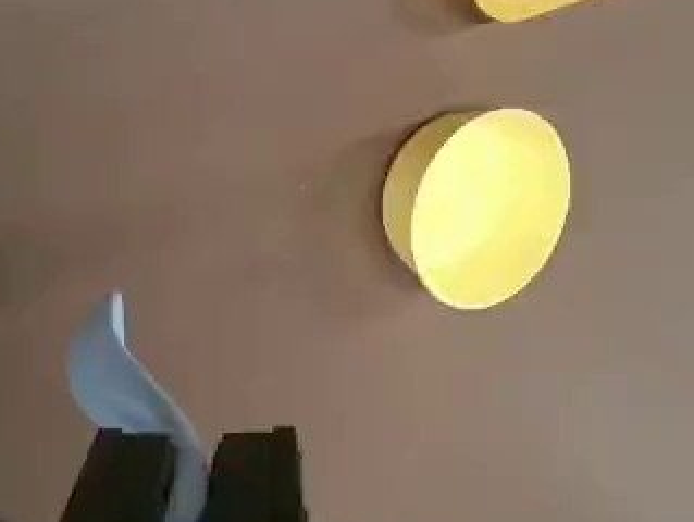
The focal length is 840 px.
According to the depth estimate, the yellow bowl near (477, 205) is 21.3 inches from the camera.
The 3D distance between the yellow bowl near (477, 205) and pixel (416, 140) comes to 2.9 inches.
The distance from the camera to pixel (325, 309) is 20.0 inches.
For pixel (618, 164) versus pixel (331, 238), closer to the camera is pixel (331, 238).
